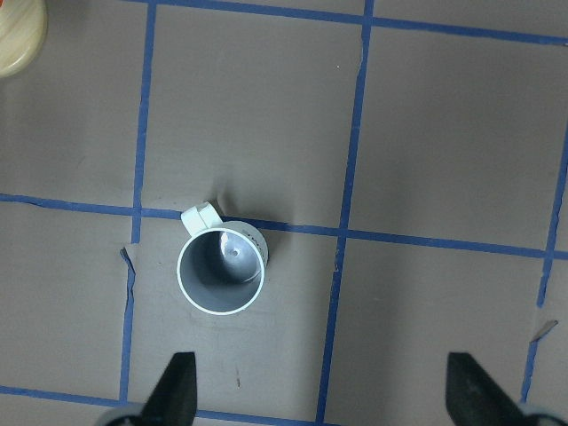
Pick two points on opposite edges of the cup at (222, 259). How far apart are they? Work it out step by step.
Actual size ≈ 8.2 cm
Edge pixels: (179, 255), (266, 263)
Size in the image = √((266 − 179)² + (263 − 255)²) = 87 px
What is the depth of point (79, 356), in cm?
49.5
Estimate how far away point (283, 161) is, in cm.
47.0
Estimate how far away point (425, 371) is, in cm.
49.0
